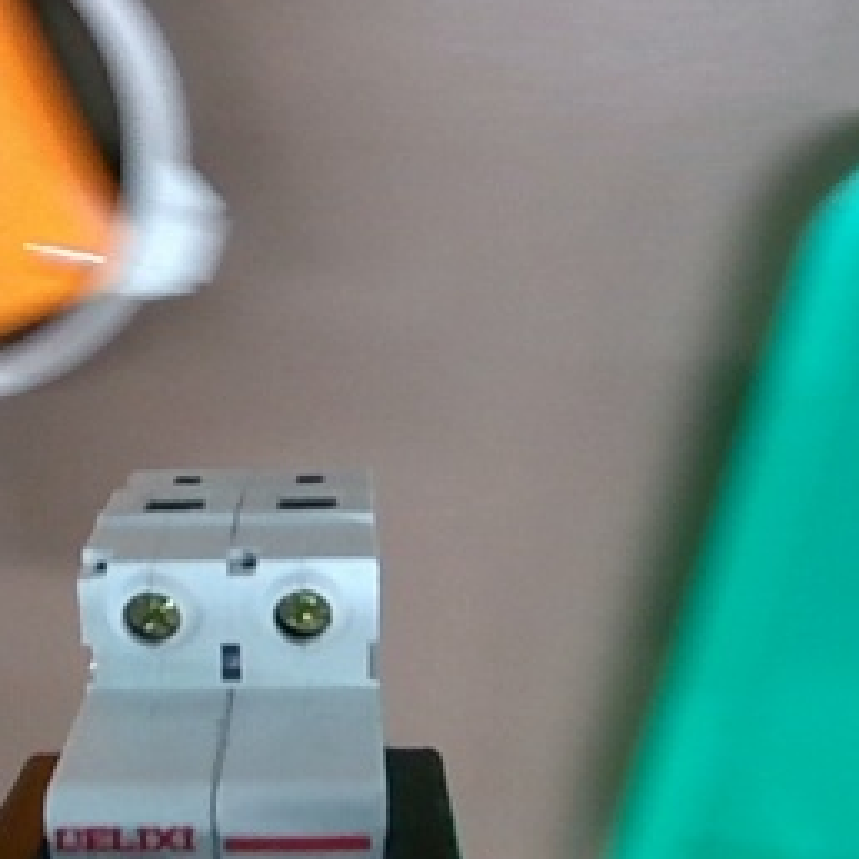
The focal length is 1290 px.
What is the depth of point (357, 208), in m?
0.319
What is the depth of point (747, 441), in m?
0.314
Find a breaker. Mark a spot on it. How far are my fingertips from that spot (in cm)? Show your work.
Where the fingertips would meet: pixel (229, 817), depth ≈ 16.4 cm
Breaker: pixel (221, 784), depth ≈ 13.9 cm
Forward = object depth - fingertip depth = 13.9 - 16.4 = -2.5 cm
Right of the fingertips ≈ 0.1 cm
Down from the fingertips ≈ -1.3 cm
Distance = √(forward² + right² + down²) = √((-2.5)² + 0.1² + (-1.3)²) = 2.8 cm
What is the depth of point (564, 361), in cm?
33.1
